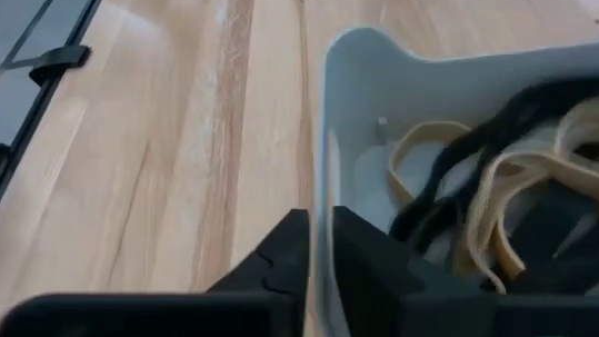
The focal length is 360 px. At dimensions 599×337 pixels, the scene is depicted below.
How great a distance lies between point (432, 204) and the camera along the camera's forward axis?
0.172 metres

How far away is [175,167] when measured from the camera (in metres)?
0.235

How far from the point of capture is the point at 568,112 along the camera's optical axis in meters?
0.167

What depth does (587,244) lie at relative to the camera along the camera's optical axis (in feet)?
0.459

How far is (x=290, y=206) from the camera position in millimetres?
204

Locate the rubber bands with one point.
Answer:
(503, 197)

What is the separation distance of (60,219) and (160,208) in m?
0.073

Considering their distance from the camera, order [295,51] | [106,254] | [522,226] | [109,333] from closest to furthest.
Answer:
[109,333] → [522,226] → [106,254] → [295,51]

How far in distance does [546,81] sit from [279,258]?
0.168 m

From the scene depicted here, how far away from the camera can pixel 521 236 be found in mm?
146

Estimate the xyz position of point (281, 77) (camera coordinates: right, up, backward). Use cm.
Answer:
(-1.3, 6.7, -26.1)

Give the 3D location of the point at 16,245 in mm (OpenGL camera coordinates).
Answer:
(-184, -50, -225)

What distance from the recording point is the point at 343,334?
94 mm

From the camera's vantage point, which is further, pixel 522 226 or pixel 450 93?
pixel 450 93

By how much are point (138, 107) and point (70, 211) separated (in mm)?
91

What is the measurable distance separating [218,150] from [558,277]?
18.6cm

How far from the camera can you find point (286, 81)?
25.8 centimetres
